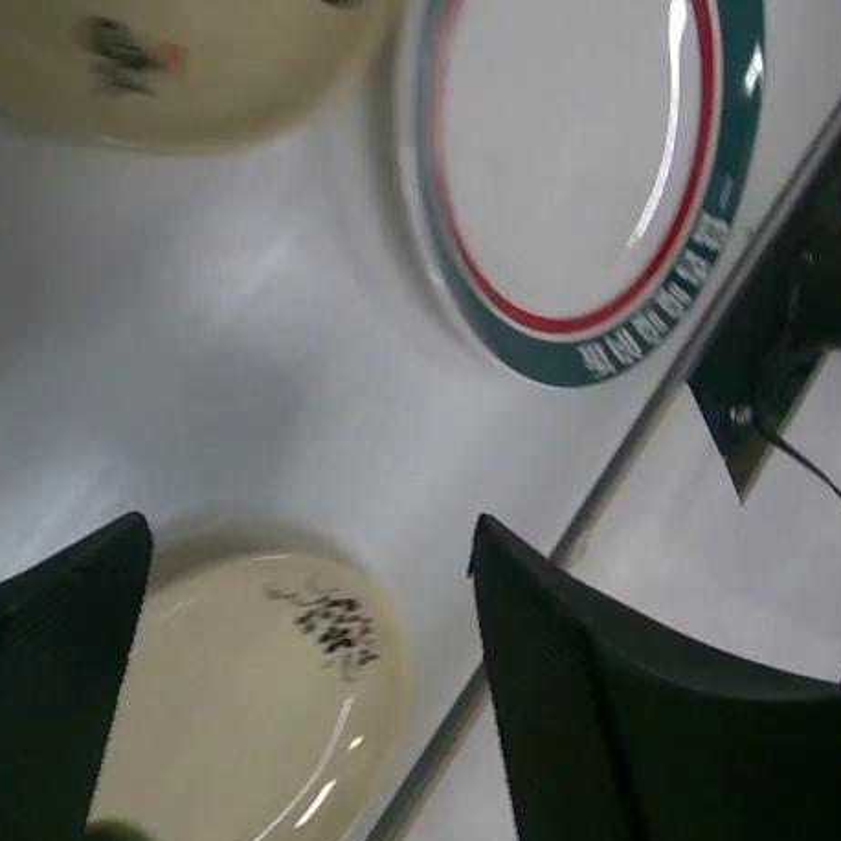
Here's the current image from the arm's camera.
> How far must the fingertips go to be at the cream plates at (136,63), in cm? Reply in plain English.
12.2 cm in a straight line.
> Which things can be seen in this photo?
Two cream dishes with dark printed designs, a white plate with a coloured rim, a pale shiny surface, dark gripper fingers and a thin dark cable are in view.
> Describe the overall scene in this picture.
A gripper with two dark fingers is held over a pale, shiny surface where three pieces of tableware are spread out, all partly cut off by the frame or the gripper. Two are cream with dark printed decoration, and one is white with a green rim and a red ring. Beyond the surface's edge on the right are a dark object and a thin cable.
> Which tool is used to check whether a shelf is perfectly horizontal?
A spirit level
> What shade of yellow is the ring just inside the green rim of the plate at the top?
It isn't yellow; the ring is red.
